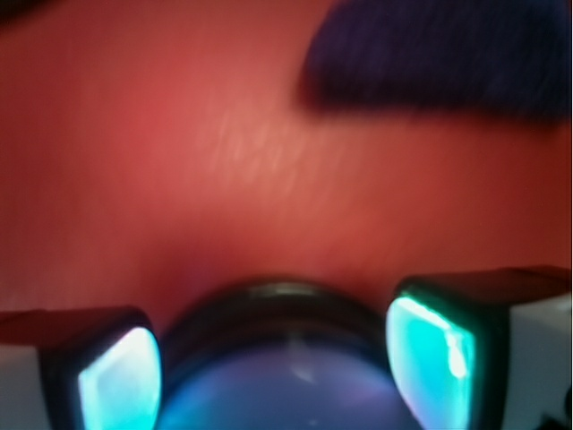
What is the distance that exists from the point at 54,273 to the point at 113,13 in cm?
7.7

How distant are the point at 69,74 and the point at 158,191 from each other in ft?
0.139

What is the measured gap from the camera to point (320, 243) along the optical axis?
0.288 ft

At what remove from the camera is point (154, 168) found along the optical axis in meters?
0.083

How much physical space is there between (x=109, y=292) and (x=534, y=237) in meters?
0.138

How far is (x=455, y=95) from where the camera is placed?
0.089m

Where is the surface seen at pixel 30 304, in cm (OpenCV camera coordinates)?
(-7.1, 2.5, 8.1)

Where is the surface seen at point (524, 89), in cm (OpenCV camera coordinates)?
(8.3, -4.3, 8.9)

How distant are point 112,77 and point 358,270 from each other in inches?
3.59

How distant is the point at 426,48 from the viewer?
84mm

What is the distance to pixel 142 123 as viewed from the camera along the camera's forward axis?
0.082 metres

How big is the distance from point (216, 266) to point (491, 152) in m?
0.095

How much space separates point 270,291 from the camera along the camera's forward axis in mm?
85

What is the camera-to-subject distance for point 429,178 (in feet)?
0.295

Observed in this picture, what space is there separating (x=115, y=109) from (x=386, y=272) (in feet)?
0.304

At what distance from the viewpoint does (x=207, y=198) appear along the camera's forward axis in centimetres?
8.4

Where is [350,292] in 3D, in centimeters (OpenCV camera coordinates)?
(2.4, 2.2, 8.9)

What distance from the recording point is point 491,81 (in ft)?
0.287
